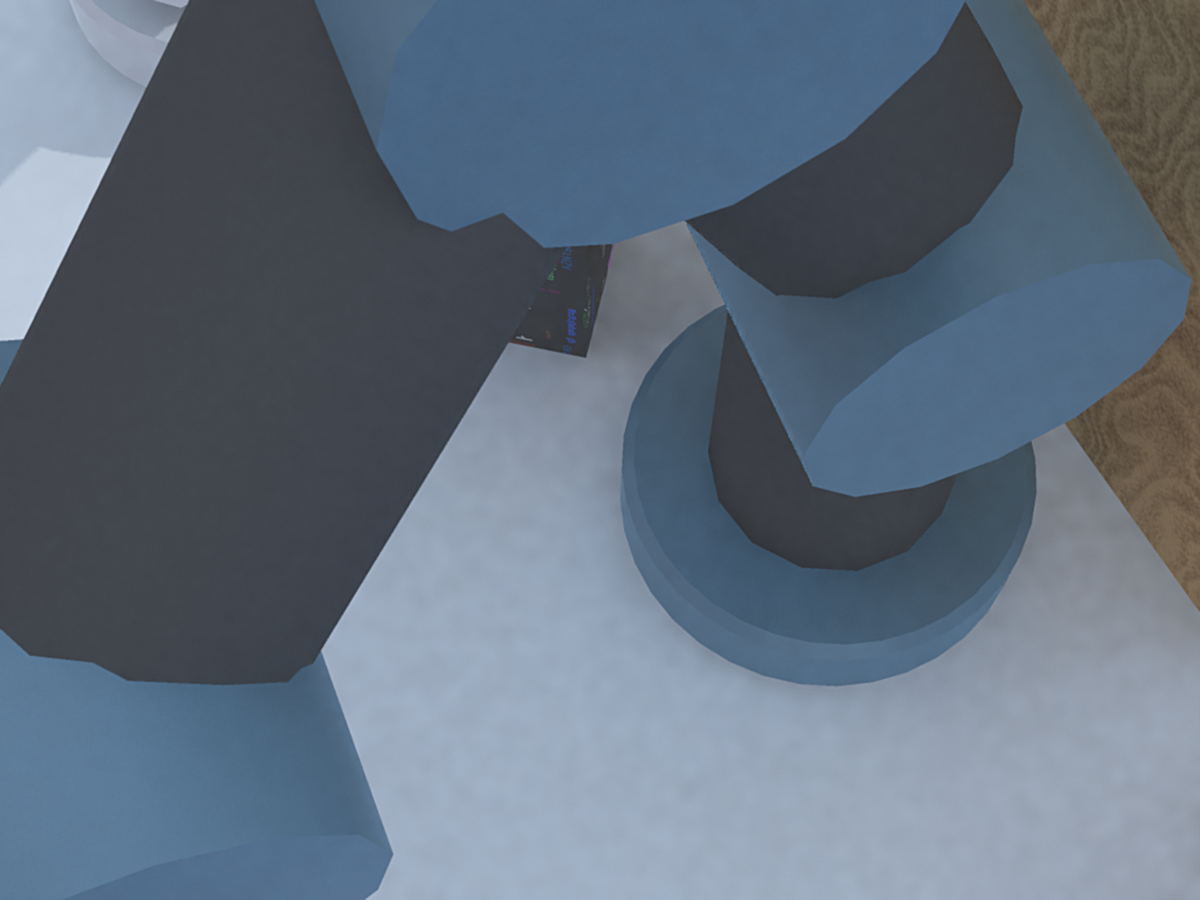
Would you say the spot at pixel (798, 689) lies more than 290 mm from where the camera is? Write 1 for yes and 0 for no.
1
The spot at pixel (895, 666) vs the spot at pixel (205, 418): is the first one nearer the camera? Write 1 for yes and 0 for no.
0
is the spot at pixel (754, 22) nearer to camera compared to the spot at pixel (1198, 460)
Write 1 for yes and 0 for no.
1
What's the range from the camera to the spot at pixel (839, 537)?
About 644 mm
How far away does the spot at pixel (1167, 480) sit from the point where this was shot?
About 679 mm
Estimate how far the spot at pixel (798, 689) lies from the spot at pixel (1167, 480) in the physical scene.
About 145 mm
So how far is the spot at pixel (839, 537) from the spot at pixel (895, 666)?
About 59 mm
